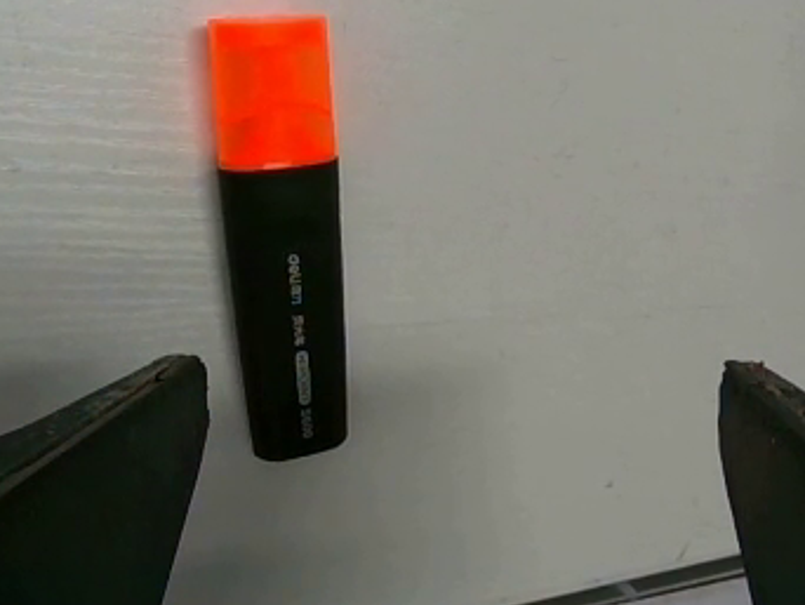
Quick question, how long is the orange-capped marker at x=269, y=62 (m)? 0.103
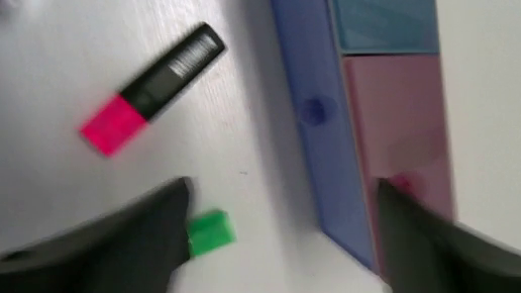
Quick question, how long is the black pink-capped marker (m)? 0.105
